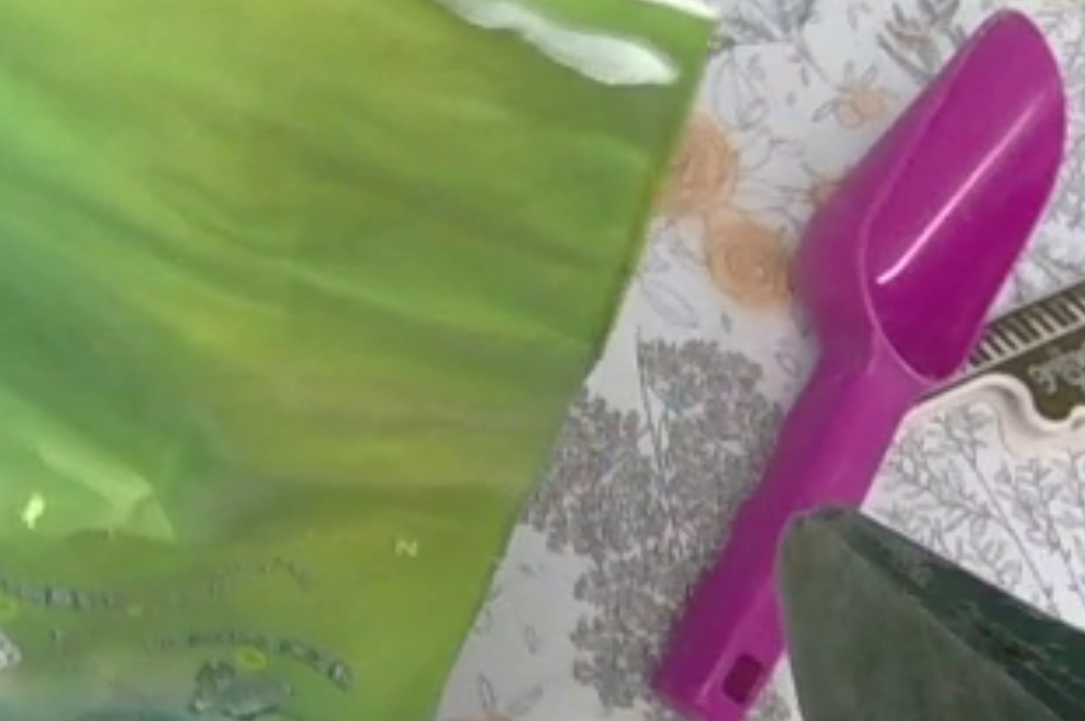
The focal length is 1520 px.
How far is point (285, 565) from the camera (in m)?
0.208
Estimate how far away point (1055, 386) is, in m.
0.446
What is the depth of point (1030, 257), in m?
0.481
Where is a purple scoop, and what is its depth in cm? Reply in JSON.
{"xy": [925, 225], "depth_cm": 44.6}
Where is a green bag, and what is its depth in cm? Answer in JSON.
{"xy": [194, 148], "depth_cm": 13.8}
